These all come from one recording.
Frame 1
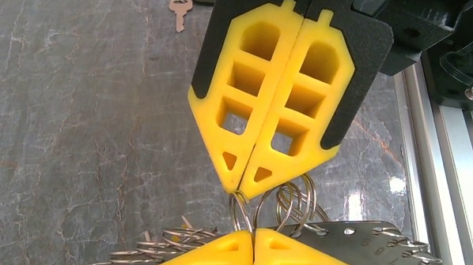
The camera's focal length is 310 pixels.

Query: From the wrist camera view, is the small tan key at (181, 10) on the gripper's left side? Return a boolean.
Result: True
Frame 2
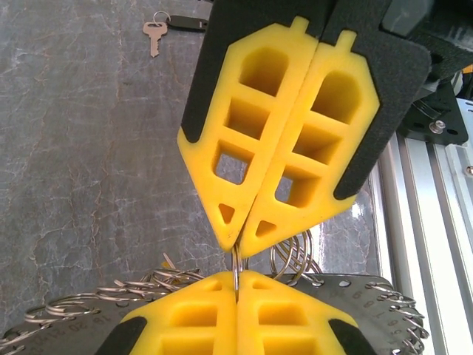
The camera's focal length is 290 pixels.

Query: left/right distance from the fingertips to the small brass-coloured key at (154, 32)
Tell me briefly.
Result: Just about 0.088m left.
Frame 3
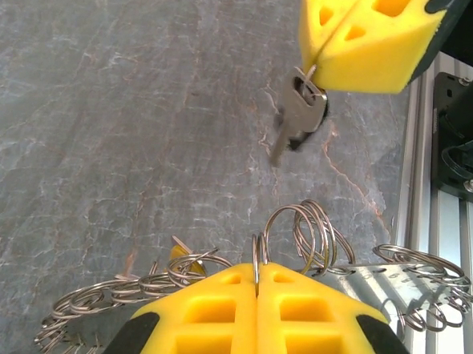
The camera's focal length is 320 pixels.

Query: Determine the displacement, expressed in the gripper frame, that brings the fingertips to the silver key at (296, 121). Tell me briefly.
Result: Looks like 0.015m right, 0.034m up and 0.044m forward.
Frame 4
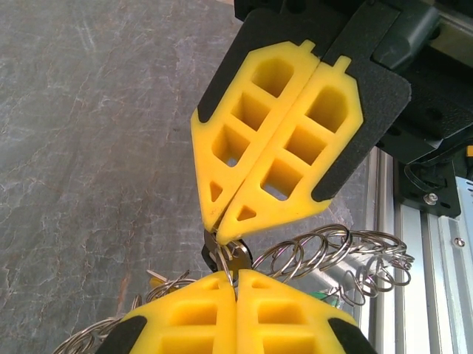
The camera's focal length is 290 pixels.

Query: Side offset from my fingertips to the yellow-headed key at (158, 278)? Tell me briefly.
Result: Approximately 0.065m left.
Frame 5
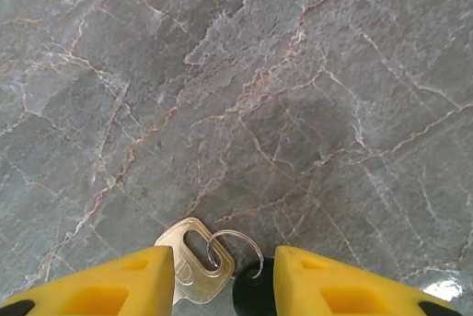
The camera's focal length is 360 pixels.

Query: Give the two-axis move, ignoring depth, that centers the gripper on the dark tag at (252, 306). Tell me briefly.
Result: 0.008m right and 0.023m down, roughly.
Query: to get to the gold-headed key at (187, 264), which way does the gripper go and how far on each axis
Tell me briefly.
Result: 0.012m left, 0.016m down and 0.014m forward.
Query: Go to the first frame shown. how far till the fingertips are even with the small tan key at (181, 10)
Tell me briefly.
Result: Approx. 0.282m.
